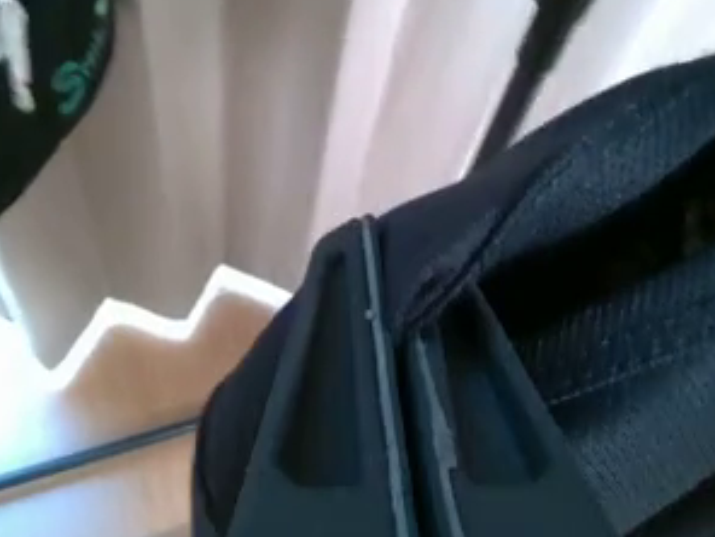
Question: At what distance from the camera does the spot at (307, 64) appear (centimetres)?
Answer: 81.2

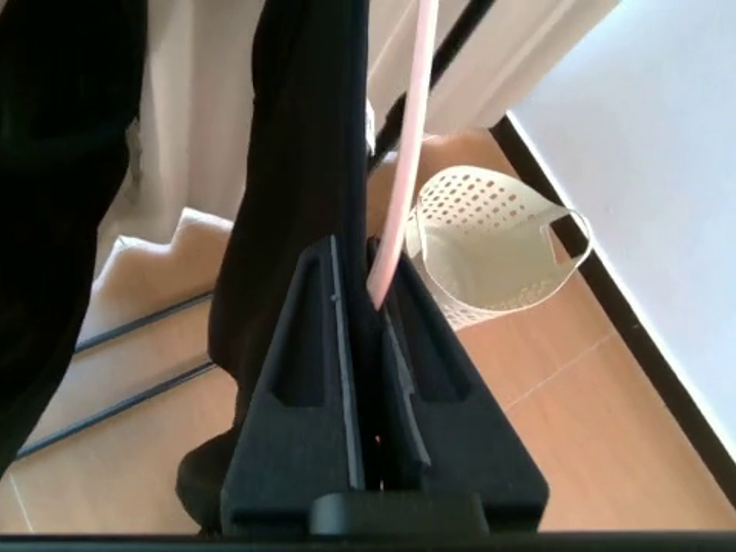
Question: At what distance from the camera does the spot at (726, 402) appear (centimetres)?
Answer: 148.6

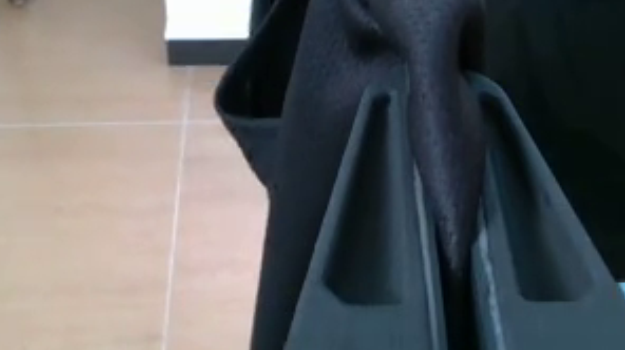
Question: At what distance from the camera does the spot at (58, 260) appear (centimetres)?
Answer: 134.1

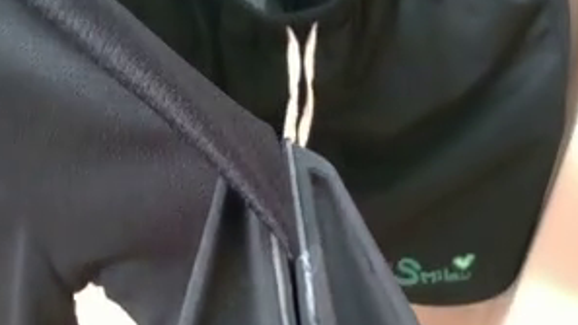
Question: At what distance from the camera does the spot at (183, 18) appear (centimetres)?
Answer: 52.3

